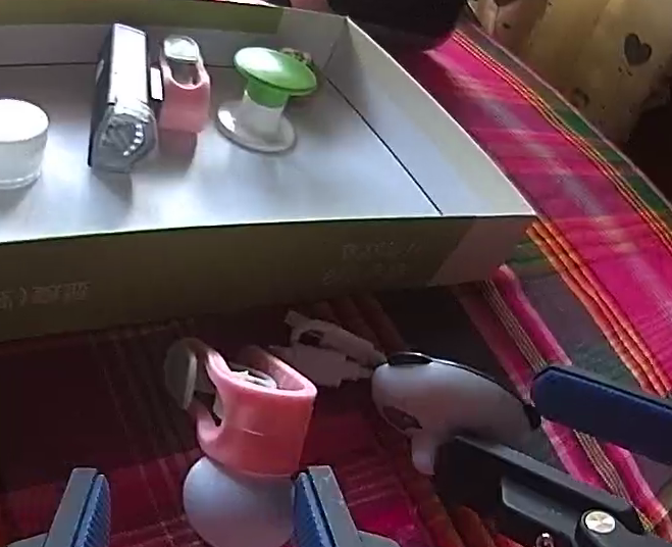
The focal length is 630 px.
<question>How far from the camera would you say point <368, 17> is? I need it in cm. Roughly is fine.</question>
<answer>36 centimeters</answer>
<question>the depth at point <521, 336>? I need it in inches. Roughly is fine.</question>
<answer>9 inches</answer>
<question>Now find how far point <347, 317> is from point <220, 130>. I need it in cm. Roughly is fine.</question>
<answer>10 centimeters</answer>
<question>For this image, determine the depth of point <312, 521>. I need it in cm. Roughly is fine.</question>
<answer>10 centimeters</answer>
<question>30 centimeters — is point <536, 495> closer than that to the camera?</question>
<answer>yep</answer>
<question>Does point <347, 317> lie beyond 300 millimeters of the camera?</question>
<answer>nope</answer>
